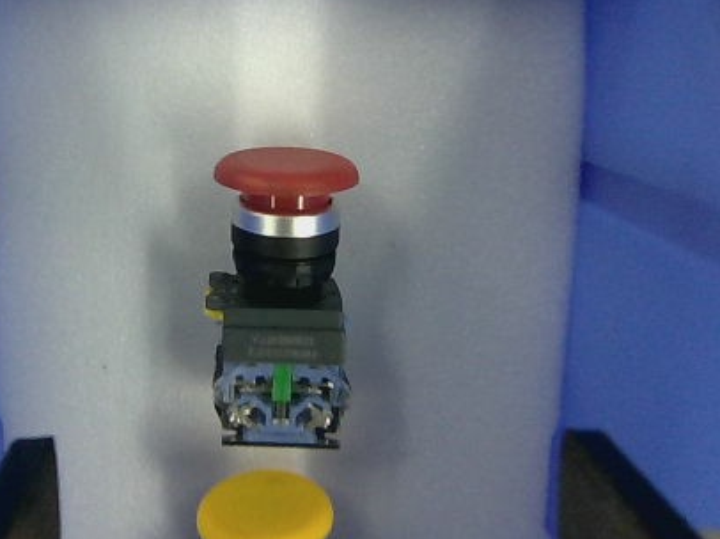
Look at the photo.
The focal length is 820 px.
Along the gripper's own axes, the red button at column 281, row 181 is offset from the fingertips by 2 mm to the left, 46 mm up and 53 mm forward.
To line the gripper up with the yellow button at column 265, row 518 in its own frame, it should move 6 mm to the left and 51 mm down.
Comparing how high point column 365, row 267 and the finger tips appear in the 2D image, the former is higher.
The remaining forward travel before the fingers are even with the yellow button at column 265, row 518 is 66 mm.
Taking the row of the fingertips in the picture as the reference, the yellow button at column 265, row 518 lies below it.
